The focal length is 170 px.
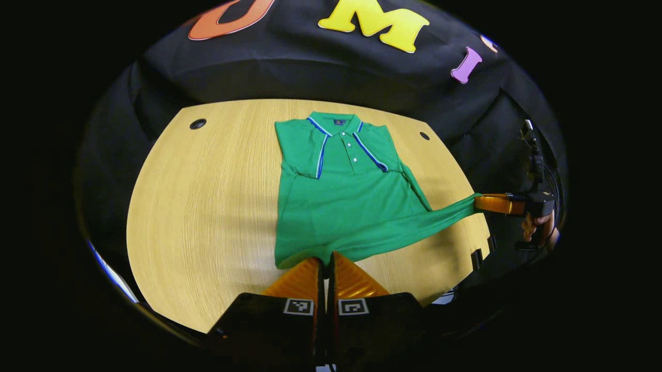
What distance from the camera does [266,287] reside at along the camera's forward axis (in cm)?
19.2

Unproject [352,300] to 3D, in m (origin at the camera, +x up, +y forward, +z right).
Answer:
(-0.065, 0.067, 0.012)

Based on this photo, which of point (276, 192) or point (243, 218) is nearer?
point (243, 218)

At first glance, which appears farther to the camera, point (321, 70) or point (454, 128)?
point (454, 128)

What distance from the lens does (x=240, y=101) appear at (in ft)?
1.422

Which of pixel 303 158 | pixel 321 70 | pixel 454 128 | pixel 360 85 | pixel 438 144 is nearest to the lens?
pixel 303 158

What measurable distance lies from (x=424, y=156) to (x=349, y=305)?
56.2 centimetres

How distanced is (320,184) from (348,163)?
9.8 cm

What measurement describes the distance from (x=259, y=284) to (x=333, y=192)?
8.87 inches

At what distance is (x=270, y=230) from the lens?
24.6 cm

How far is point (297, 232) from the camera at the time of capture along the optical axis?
253 mm

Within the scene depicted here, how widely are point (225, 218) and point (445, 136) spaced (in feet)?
3.411

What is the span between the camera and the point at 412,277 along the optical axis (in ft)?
0.812

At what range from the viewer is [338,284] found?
3.61 inches

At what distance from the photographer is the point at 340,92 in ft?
1.632

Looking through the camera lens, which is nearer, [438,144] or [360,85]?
[360,85]

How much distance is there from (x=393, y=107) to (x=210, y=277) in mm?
835

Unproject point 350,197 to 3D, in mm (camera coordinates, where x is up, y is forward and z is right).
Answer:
(-17, 315, 39)

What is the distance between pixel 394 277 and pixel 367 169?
0.266m

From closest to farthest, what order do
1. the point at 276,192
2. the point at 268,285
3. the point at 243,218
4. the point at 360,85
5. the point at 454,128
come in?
1. the point at 268,285
2. the point at 243,218
3. the point at 276,192
4. the point at 360,85
5. the point at 454,128

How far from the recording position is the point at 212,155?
0.295 meters

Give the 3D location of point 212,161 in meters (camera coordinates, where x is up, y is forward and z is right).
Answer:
(0.069, 0.287, -0.251)

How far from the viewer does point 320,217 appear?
27.7 centimetres
